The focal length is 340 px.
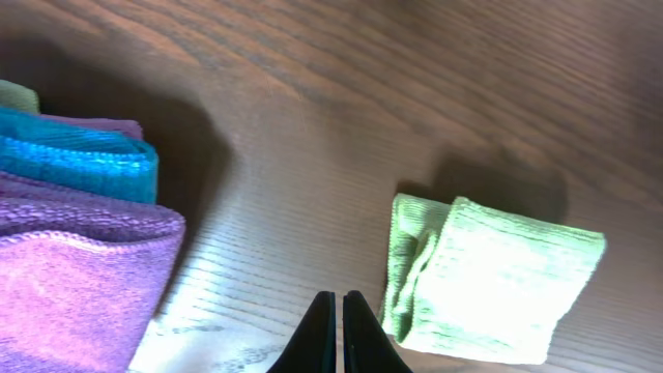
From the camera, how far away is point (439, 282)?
0.232m

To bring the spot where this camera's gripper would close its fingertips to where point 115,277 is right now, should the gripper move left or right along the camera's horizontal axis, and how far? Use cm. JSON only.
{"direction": "left", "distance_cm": 9.9}

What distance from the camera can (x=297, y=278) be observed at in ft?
0.857

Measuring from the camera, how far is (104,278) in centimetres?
15.0

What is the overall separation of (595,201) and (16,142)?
404mm

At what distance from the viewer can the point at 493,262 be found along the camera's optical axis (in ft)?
0.736

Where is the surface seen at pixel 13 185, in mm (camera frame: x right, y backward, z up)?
(-130, -135, 1)

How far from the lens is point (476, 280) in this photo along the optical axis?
0.754 ft

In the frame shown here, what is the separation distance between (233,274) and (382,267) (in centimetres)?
11.6

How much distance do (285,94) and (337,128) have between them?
0.045 m

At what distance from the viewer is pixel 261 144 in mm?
244

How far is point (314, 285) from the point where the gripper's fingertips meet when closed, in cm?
17.5

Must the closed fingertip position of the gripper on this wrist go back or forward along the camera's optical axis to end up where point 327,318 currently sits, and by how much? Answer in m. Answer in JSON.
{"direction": "back", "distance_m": 0.019}

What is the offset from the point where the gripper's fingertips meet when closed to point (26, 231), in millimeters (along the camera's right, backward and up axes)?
(-114, -29, 17)

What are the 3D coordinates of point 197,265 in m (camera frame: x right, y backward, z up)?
(-0.101, -0.247, -0.058)

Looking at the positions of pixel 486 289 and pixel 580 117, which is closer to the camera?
pixel 486 289

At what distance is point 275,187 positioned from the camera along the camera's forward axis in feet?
0.819

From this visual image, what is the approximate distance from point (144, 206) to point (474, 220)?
0.191 m

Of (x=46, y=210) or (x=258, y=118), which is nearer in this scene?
(x=46, y=210)

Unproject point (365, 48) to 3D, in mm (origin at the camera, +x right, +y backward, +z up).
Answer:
(23, -249, 103)

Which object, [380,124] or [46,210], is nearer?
[46,210]

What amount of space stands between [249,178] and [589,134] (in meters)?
0.293

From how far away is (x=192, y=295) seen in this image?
0.815ft

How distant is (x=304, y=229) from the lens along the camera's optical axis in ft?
0.844

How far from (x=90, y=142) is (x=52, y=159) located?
1.7 cm

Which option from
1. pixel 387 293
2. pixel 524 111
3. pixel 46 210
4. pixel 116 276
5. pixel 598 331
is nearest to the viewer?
pixel 46 210

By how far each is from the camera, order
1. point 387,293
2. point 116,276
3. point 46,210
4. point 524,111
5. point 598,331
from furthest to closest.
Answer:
point 598,331
point 524,111
point 387,293
point 116,276
point 46,210
